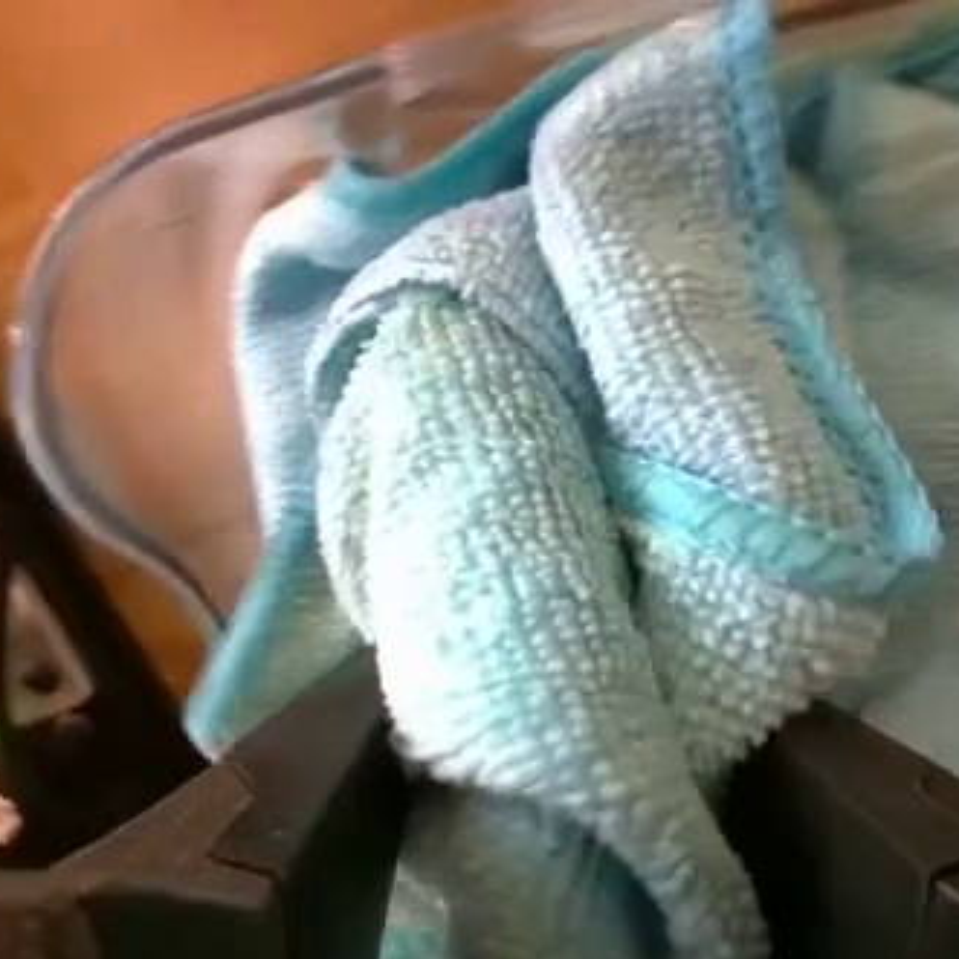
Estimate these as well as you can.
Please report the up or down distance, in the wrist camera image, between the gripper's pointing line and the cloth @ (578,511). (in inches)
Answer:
Up: 1.1 in.
